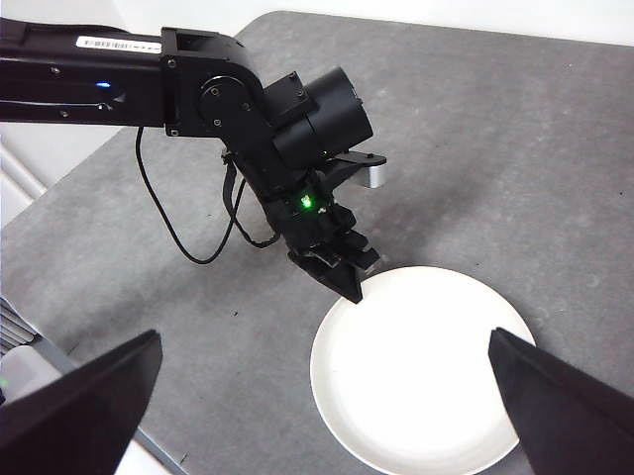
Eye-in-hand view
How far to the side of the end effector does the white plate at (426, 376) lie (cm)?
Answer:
right by 9.6 cm
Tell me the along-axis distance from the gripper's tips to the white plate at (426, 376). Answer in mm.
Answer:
245 mm
